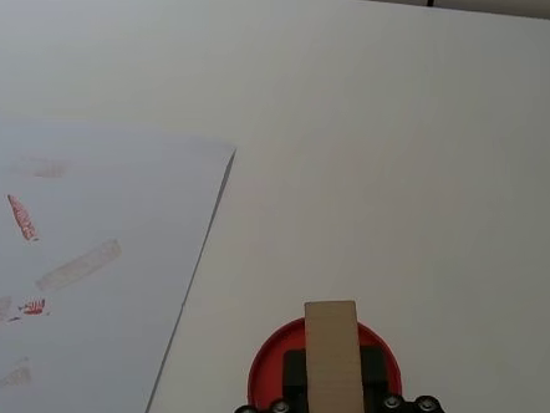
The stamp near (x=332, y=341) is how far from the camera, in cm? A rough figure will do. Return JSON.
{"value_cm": 16}
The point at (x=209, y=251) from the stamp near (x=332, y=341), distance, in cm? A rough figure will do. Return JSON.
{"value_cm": 11}
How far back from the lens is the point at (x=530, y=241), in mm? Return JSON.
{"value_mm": 242}
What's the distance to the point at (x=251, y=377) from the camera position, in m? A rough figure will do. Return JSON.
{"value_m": 0.21}
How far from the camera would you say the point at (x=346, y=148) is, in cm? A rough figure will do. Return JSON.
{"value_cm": 28}
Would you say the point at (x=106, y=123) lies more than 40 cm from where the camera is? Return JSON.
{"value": false}
